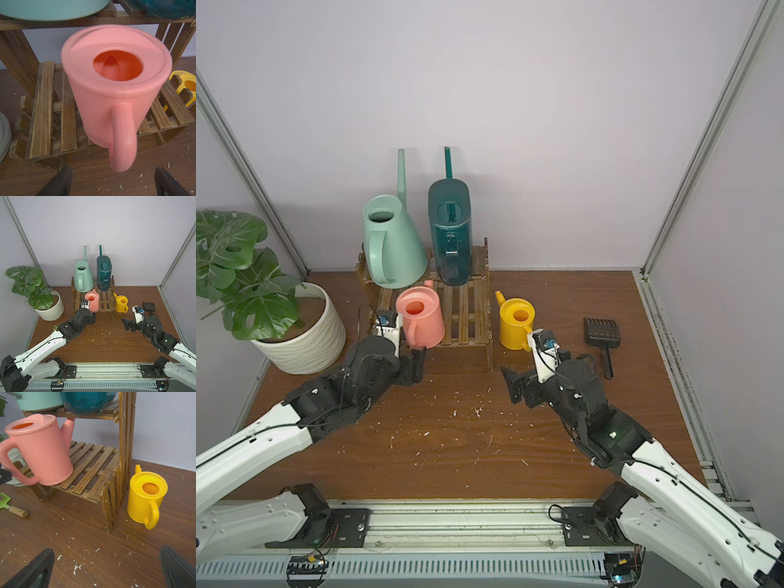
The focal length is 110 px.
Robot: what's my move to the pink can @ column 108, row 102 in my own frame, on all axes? The gripper-frame move from the fingertips to the pink can @ column 108, row 102 is 0.003 m left, 0.055 m up and 0.008 m forward.
